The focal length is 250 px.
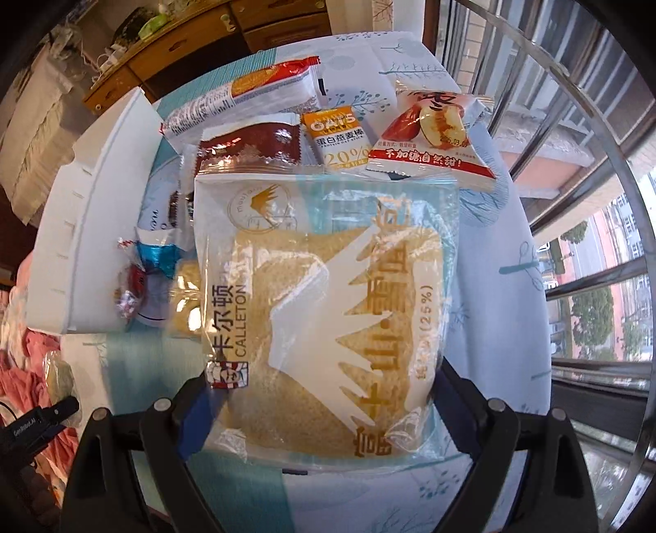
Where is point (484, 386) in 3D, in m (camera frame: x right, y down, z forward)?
(0.105, 0.070, 0.135)

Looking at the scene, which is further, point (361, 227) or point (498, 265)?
point (498, 265)

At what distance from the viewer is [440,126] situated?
12.3 cm

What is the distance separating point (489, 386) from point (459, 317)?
55 mm

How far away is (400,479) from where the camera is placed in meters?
0.131

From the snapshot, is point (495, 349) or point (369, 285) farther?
point (495, 349)

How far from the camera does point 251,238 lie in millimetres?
93

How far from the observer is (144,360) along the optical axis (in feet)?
0.593

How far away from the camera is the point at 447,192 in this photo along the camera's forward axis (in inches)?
3.72

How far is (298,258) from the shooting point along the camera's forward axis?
93mm

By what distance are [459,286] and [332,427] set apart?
12.0 cm

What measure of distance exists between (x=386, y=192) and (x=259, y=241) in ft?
0.176

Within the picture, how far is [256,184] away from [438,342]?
9.7cm

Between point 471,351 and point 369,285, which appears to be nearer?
point 369,285

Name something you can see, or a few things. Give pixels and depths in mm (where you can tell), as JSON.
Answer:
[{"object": "date packet", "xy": [431, 135], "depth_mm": 126}, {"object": "dark red packet", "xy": [254, 143], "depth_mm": 127}, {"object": "large bread bag", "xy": [328, 303], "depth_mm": 92}, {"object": "bin", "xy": [102, 204]}, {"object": "long biscuit pack", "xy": [245, 98], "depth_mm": 147}, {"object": "oat bar", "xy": [340, 139], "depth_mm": 143}]

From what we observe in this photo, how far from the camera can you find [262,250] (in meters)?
0.092

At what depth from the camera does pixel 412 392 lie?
0.088 metres

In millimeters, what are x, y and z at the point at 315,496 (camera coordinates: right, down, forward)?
(-10, 160, 137)
